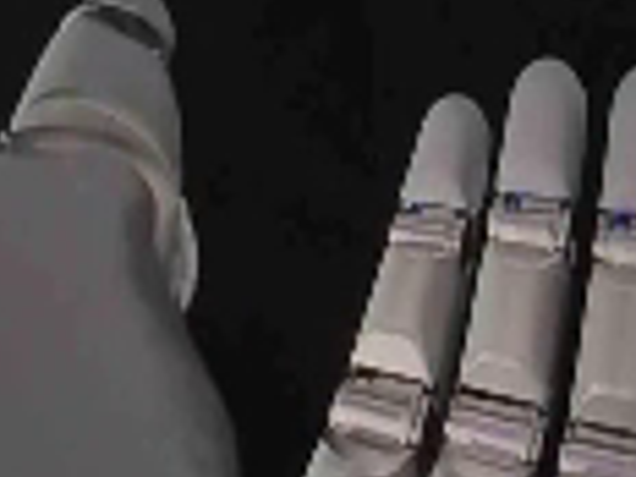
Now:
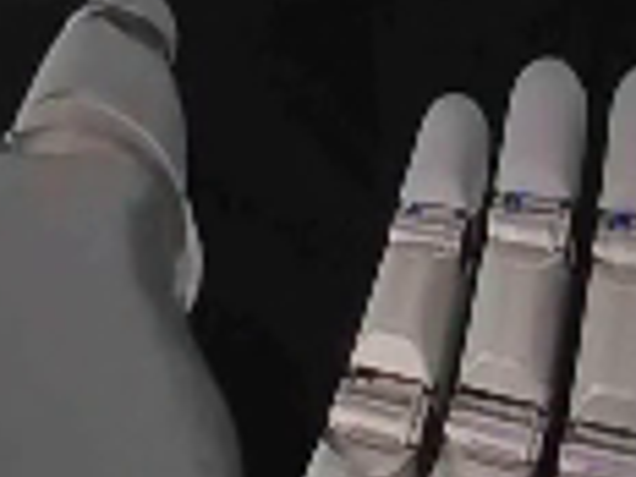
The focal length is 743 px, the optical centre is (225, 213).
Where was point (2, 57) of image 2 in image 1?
[1, 35]
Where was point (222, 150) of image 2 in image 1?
[218, 133]
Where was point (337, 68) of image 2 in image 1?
[333, 56]
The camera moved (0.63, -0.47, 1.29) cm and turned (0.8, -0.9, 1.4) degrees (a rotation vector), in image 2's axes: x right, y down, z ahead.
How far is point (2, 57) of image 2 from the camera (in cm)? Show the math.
In image 1: (1, 35)
Lens distortion: too large to triangulate
Depth by eye: about 89.6 cm
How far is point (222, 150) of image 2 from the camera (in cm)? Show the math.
In image 1: (218, 133)
Lens distortion: too large to triangulate
Depth by eye: about 71.1 cm
